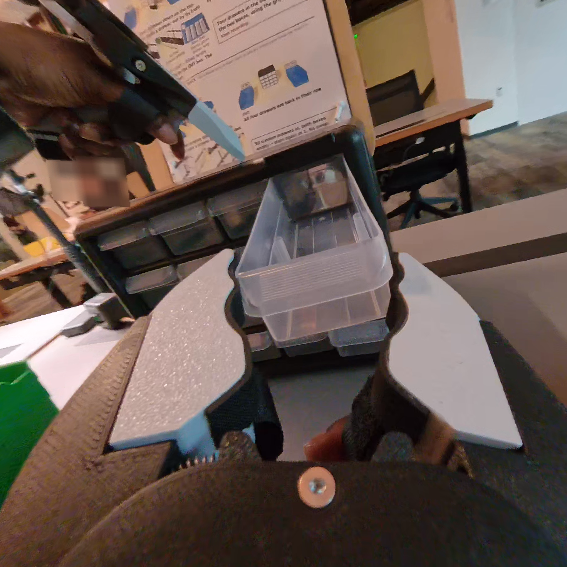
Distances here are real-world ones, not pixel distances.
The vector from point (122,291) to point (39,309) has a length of 500 cm.
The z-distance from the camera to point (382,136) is 144 cm.
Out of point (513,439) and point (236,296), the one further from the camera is point (236,296).
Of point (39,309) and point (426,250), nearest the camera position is point (426,250).
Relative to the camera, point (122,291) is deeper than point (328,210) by 9 cm.
